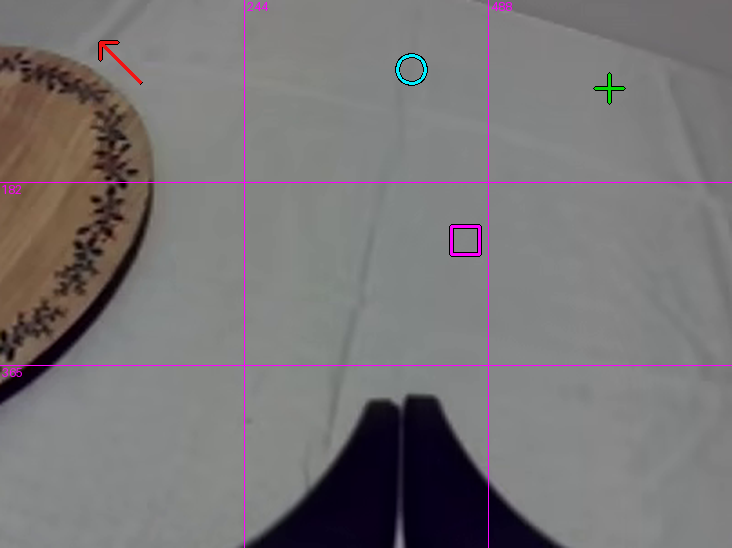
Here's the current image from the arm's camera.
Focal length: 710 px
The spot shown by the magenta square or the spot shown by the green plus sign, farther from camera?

the spot shown by the green plus sign

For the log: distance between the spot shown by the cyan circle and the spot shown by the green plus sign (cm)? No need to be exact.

approximately 17 centimetres

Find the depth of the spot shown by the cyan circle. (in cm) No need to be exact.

approximately 50 centimetres

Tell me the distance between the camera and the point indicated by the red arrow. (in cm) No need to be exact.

approximately 46 centimetres

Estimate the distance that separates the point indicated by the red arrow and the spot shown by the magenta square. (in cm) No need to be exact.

approximately 30 centimetres

